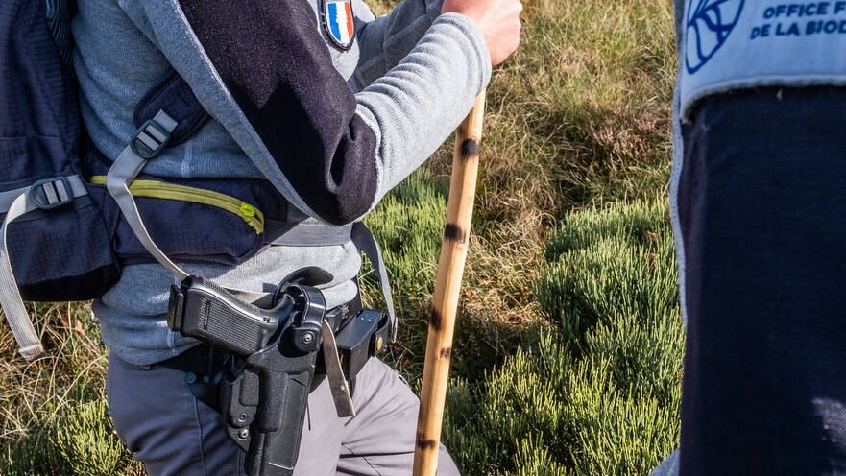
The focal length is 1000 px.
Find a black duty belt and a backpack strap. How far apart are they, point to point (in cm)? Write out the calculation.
Black duty belt: pixel (219, 358), depth: about 130.8 cm
Backpack strap: pixel (130, 172), depth: about 122.1 cm
Gap across the image: about 25.3 cm
Depth gap = 130.8 - 122.1 = 8.7 cm
Distance = sqrt(gap across the image^2 + depth gap^2) = sqrt(25.3^2 + 8.7^2) = 26.8 cm
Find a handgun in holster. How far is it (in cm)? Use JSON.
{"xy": [271, 360], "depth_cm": 130.8}
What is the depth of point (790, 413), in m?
0.632
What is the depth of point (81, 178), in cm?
125.0
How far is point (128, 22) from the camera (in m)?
1.185
